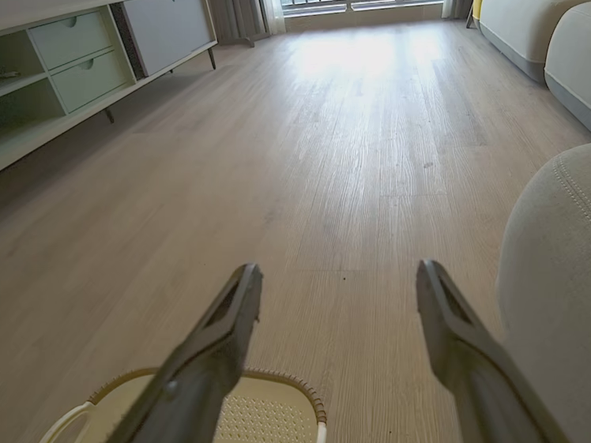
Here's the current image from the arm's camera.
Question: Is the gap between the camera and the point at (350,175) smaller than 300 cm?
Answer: Yes

